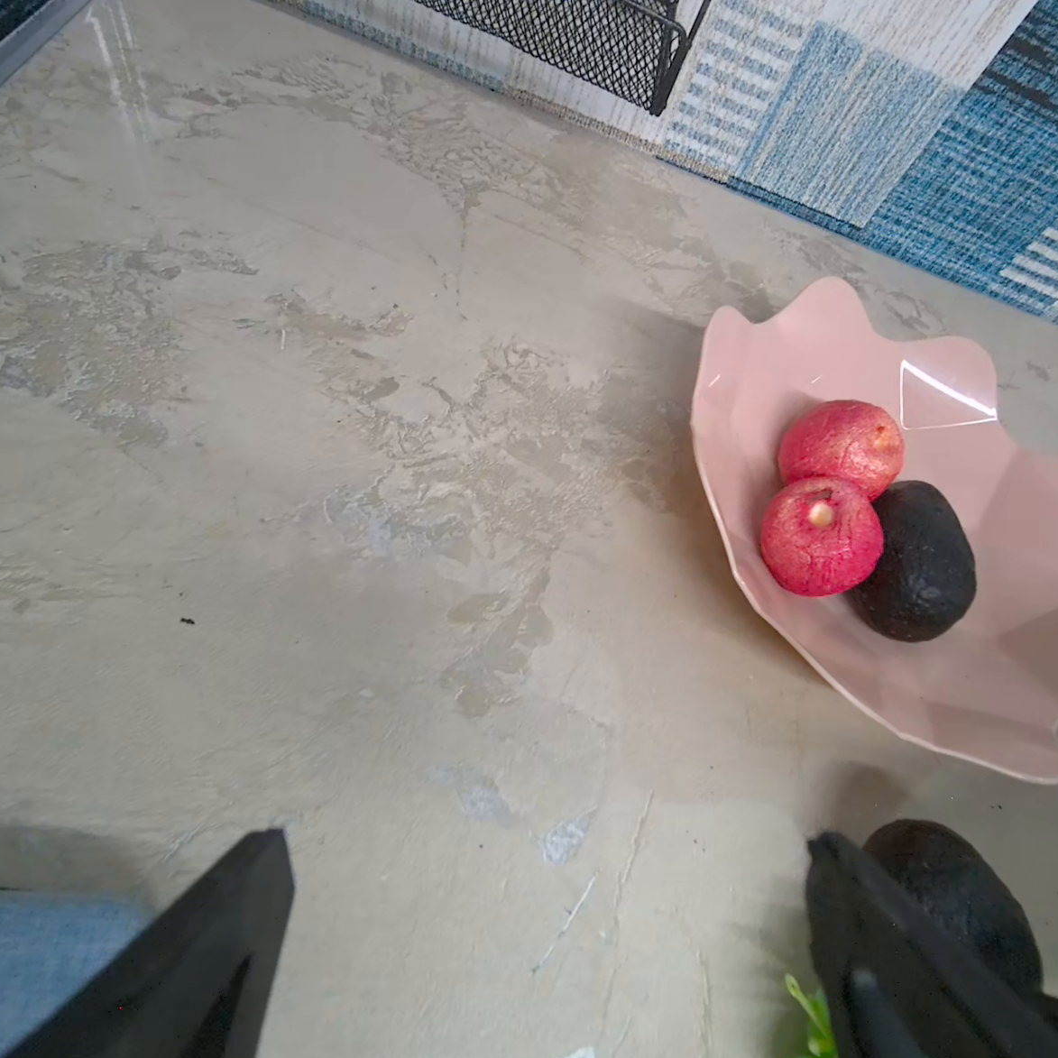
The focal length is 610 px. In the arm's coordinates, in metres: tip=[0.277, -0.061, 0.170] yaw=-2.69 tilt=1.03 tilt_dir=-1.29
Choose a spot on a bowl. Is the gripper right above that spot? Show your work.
Bowl: pixel (977, 693)
Going straight down, the gripper lands at: (418, 898)
Offset right in the image ≈ 0.255 m
Offset up in the image ≈ 0.079 m
Image right, in the arm's axes = (cos(yaw), sin(yaw)) = (cos(-2.69), sin(-2.69)) = (-0.900, -0.436)
Image up, in the arm's axes = (-sin(yaw), cos(yaw)) = (0.436, -0.900)
Move = offset right · image right + offset up · image up = 0.255 · (-0.900, -0.436) + 0.079 · (0.436, -0.900) = (-0.195, -0.182) m
Target = tip + move = (0.277, -0.061) + (-0.195, -0.182) = (0.082, -0.243) m
Distance to move = √((-0.195)² + (-0.182)²) = 0.267 m
Lined up (within 0.02 m)? 0.267 ≥ 0.02, so no
